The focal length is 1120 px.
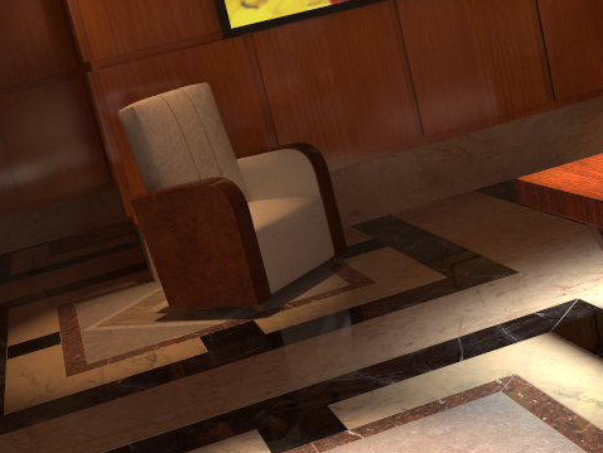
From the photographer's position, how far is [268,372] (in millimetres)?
4026

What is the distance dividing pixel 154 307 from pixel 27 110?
111 inches

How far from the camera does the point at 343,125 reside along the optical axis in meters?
5.93

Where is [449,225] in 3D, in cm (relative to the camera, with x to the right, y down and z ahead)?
(74, -1, 553)

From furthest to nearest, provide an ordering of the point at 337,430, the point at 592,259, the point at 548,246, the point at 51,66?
1. the point at 51,66
2. the point at 548,246
3. the point at 592,259
4. the point at 337,430

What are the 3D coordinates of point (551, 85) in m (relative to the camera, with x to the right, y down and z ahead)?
(1.41, -0.79, 6.22)

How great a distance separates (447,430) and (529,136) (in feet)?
11.1

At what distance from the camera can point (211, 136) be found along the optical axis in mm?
5248

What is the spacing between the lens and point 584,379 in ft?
10.7

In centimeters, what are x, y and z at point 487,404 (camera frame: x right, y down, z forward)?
(55, 52, 326)

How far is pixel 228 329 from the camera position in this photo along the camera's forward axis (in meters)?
4.68

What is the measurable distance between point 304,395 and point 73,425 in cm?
86

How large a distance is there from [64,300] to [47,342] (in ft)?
2.50

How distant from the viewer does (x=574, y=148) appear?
631 cm

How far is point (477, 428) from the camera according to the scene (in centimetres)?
312

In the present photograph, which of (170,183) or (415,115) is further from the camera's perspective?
(415,115)

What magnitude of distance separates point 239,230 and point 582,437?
2121mm

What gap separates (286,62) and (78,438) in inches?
103

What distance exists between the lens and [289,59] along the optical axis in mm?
5807

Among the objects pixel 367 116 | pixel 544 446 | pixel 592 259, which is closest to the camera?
pixel 544 446

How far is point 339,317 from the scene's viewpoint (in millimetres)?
4471

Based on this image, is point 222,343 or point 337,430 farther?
point 222,343

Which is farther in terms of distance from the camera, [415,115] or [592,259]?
[415,115]
